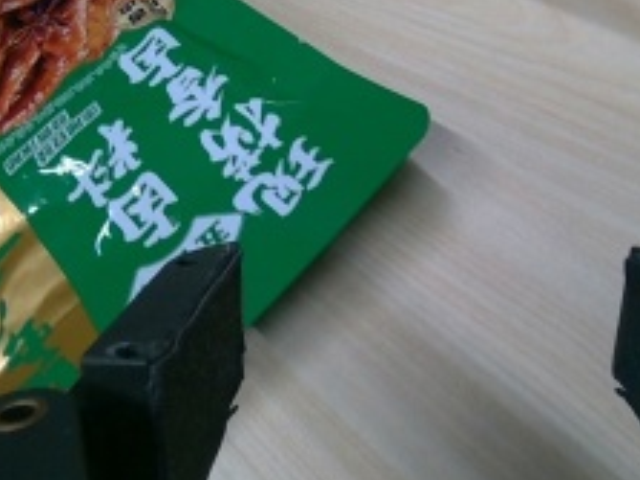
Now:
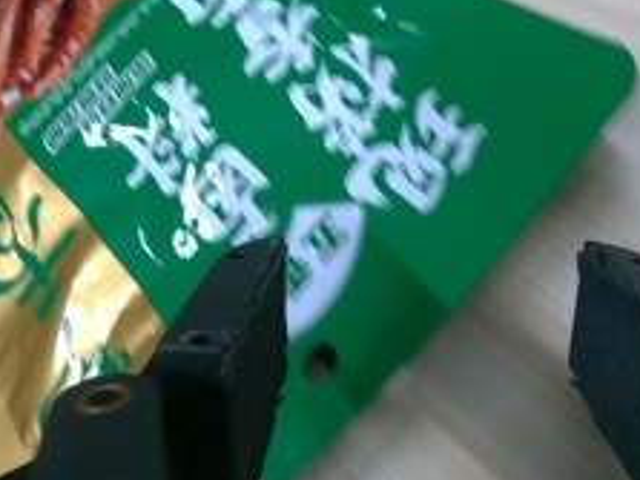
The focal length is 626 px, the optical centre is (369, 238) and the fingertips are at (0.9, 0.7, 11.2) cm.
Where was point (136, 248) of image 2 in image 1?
[67, 247]
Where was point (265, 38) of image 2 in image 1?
[187, 96]
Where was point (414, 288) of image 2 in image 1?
[268, 271]
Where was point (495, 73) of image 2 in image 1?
[346, 124]
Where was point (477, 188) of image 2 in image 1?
[320, 198]
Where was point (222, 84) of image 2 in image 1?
[150, 127]
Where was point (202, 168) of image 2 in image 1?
[127, 187]
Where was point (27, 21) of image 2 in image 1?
[4, 77]
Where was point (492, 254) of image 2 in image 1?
[324, 246]
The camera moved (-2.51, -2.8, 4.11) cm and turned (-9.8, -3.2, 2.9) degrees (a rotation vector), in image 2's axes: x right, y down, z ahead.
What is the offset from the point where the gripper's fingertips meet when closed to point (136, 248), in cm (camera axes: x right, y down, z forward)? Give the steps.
Same point in image 1: (67, 247)
Lens distortion: small
With the camera's turn undone = (67, 247) rotated by (9.8, 3.2, -2.9) degrees = (104, 155)
Shift in y = 155 − 248 = -93 px
Pixels from centre = 155 − 238 = -83 px
Depth = (focal length × move down − pixels from centre × move ahead) / shift = (626 × (-2.8) − (-83) × 4.11) / (-93) = (-1752.8 − (-341.13)) / (-93) = -1411.67 / (-93) = 15.2 cm
Right of the camera = (x − centre x) × depth / focal length = (136 − 369) × 15.2 / 626 = -5.7 cm
Down from the camera = (y − centre y) × depth / focal length = (248 − 238) × 15.2 / 626 = 0.2 cm
Offset = (right, down, depth) − fingertips = (-5.7, 0.2, 15.2) − (0.9, 0.7, 11.2) = (-6.6, -0.5, 4.0) cm
Would the fingertips close on that exact spot? no
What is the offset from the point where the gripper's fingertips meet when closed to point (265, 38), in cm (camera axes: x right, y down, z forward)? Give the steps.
Same point in image 1: (187, 96)
Lens distortion: small
With the camera's turn undone = (187, 96) rotated by (9.8, 3.2, -2.9) degrees = (206, -10)
Shift in x = 206 − 265 = -59 px
Pixels from centre = 206 − 369 = -163 px
Depth = (focal length × move right − pixels from centre × move ahead) / shift = (626 × (-2.51) − (-163) × 4.11) / (-59) = (-1571.26 − (-669.93)) / (-59) = -901.33 / (-59) = 15.3 cm
Right of the camera = (x − centre x) × depth / focal length = (265 − 369) × 15.3 / 626 = -2.5 cm
Down from the camera = (y − centre y) × depth / focal length = (38 − 238) × 15.3 / 626 = -4.9 cm
Offset = (right, down, depth) − fingertips = (-2.5, -4.9, 15.3) − (0.9, 0.7, 11.2) = (-3.4, -5.6, 4.1) cm
Would the fingertips close on that exact spot? no
